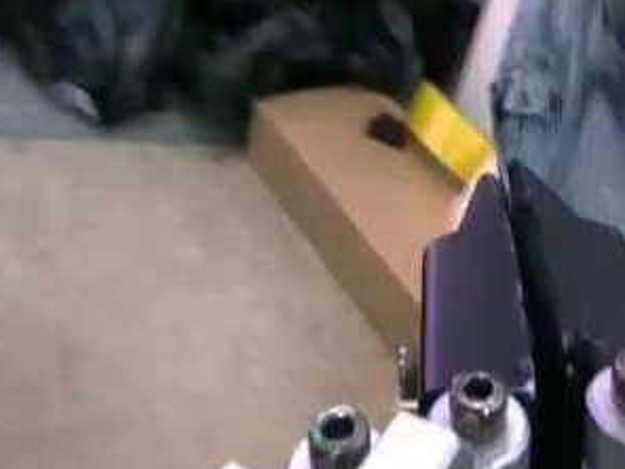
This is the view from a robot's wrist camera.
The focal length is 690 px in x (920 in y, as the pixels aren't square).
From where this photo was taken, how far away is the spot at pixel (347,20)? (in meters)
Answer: 0.805 m
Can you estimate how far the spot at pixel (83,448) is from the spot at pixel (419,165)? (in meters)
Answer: 0.414 m
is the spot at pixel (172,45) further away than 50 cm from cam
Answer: Yes
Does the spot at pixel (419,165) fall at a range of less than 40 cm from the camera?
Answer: No
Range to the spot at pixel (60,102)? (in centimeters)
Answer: 74.7 cm
